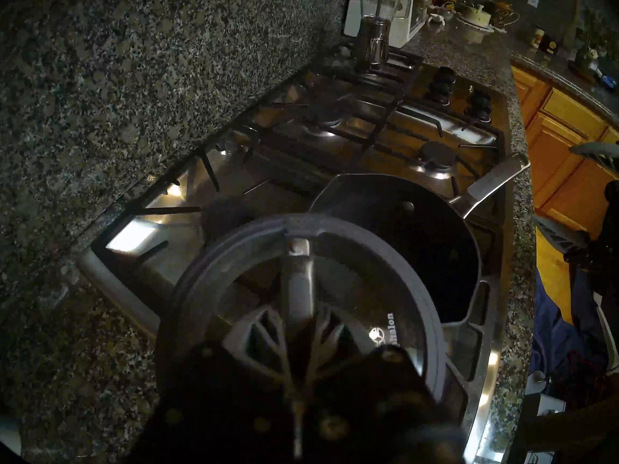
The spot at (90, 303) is 0.0 centimeters above the work surface.
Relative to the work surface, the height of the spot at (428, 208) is 10.9 centimeters.
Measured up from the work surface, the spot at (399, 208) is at 9.3 centimeters.
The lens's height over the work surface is 29.9 centimeters.
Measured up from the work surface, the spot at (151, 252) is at 2.2 centimeters.
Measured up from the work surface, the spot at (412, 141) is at 1.9 centimeters.
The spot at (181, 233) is 2.2 centimeters above the work surface.
